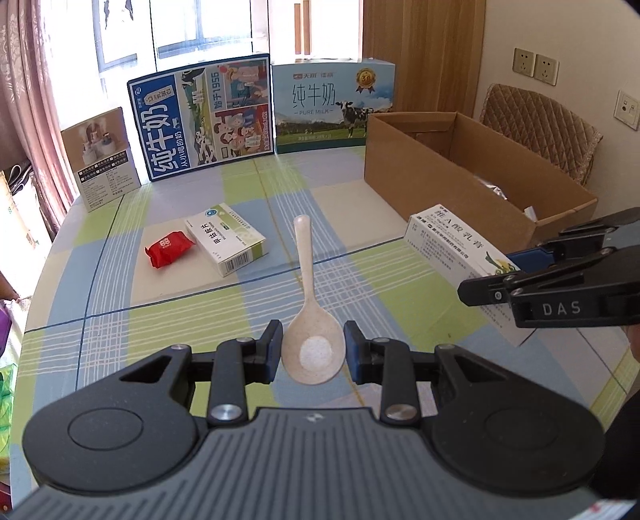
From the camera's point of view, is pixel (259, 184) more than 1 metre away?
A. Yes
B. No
B. No
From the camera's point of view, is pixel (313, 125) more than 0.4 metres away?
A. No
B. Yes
B. Yes
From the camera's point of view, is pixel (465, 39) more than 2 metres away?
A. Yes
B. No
B. No
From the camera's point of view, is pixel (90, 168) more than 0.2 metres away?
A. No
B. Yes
B. Yes
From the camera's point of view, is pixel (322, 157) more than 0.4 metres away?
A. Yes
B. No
A. Yes
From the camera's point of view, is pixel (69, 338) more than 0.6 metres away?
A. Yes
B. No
B. No
